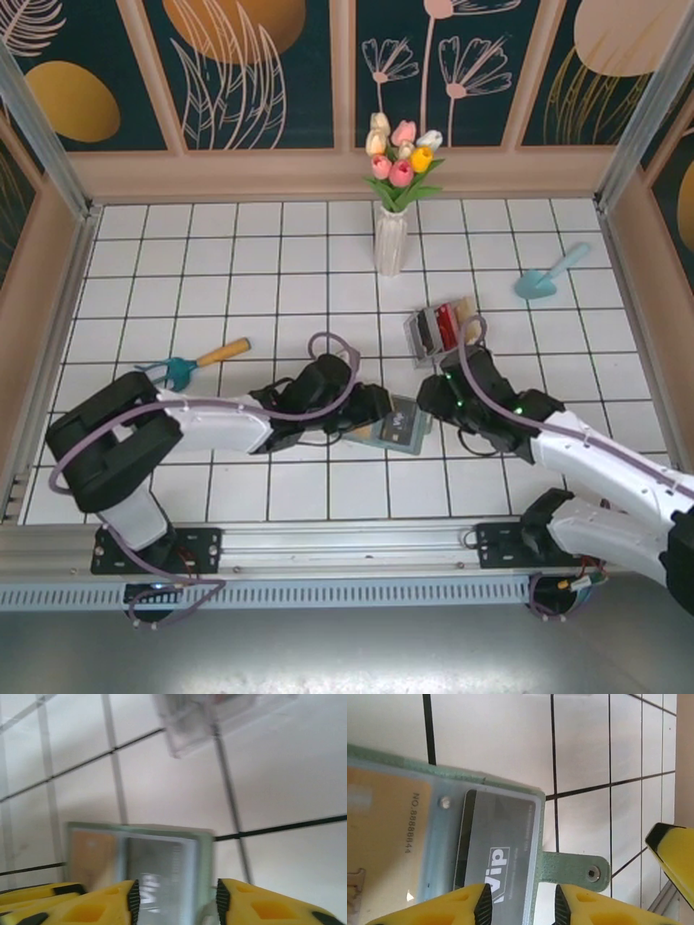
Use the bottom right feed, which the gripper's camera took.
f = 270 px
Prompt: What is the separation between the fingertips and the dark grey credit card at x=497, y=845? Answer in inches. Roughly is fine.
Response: 2 inches

